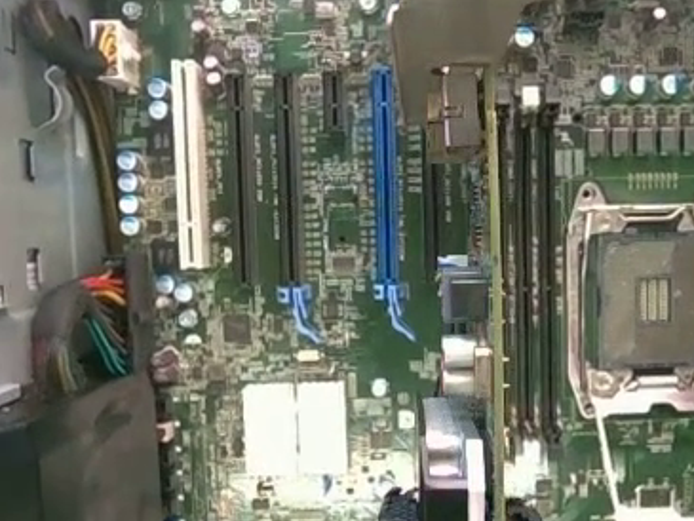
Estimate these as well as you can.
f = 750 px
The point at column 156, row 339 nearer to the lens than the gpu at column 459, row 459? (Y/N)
N
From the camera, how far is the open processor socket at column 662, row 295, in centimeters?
31.5 cm
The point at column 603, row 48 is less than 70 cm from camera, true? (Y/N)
Y
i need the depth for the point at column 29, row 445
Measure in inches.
8.6 in
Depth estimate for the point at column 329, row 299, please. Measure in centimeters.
32.8 cm
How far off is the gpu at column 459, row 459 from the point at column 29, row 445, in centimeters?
13.9 cm
